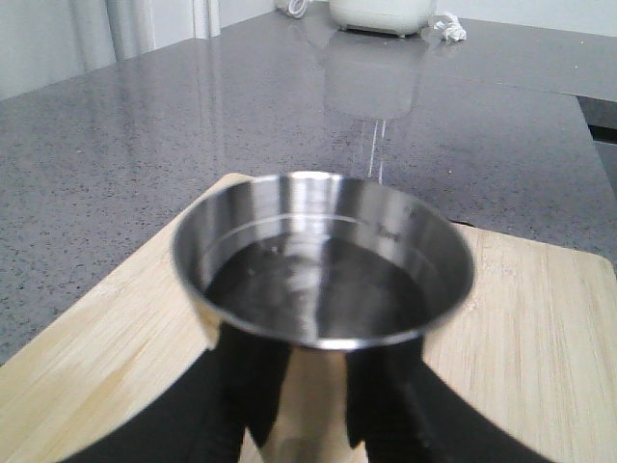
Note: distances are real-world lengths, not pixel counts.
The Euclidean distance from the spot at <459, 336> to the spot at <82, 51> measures 596 mm.
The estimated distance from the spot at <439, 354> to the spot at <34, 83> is 561 mm.
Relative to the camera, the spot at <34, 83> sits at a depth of 571 mm.
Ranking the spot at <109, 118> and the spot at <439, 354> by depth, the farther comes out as the spot at <109, 118>.
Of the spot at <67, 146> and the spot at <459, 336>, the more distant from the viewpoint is the spot at <67, 146>.
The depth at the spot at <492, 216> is 385 mm.
